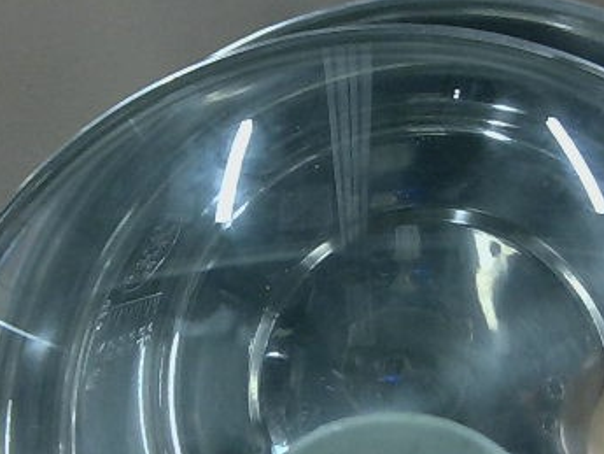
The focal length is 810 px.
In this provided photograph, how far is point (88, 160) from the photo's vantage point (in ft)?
0.687

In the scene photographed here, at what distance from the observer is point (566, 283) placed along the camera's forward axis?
0.278 metres

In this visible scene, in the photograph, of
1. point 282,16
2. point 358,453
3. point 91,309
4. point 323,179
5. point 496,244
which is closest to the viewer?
point 358,453

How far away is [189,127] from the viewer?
219 mm

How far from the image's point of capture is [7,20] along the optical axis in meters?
0.355

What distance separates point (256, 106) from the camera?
22.3 centimetres

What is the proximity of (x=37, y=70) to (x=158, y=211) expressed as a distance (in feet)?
0.504

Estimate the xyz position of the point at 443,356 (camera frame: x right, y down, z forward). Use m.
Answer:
(0.051, 0.047, 0.291)

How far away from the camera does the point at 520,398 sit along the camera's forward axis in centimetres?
28.8

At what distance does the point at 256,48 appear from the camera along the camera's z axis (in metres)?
0.206

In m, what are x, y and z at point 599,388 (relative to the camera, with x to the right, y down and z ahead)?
(0.104, 0.056, 0.280)

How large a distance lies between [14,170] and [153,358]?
13.8 centimetres

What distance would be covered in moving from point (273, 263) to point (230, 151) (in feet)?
0.197

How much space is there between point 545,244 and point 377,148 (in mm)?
72

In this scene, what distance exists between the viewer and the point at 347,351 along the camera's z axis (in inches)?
11.62

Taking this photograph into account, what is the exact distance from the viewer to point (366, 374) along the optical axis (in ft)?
0.968

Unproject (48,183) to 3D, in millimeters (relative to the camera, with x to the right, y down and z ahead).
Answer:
(-63, -11, 205)

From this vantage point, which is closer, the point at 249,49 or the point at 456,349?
the point at 249,49

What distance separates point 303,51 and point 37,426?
0.124 meters

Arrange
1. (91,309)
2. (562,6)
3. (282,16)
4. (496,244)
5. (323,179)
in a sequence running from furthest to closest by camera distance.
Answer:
(282,16) → (496,244) → (323,179) → (91,309) → (562,6)

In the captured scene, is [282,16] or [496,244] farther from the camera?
[282,16]

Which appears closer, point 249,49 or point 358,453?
point 358,453

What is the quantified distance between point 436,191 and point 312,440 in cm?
12.8
